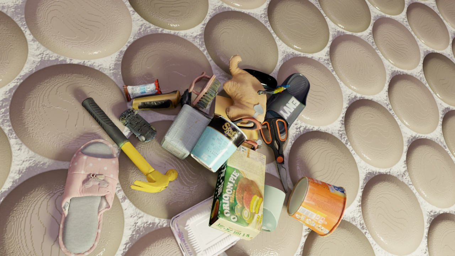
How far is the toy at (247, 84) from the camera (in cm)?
97.8
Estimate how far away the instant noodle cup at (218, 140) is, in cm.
82.1
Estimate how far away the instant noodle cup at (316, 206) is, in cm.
91.2
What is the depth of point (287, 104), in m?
1.00
